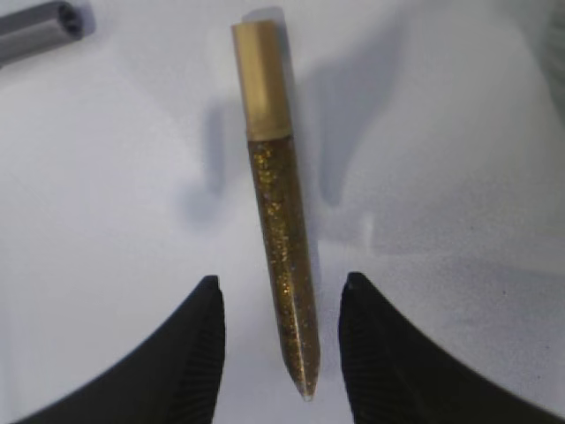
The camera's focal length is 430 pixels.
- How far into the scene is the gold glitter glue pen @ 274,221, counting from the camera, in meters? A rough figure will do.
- ~0.14 m
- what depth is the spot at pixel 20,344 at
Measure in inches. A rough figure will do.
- ~7 in
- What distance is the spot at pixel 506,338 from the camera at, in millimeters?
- ~155 mm
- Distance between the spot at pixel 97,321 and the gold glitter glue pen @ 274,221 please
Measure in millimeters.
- ~92 mm
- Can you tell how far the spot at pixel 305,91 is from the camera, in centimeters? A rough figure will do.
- ~13 cm
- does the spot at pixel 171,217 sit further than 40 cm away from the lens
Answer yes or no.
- no
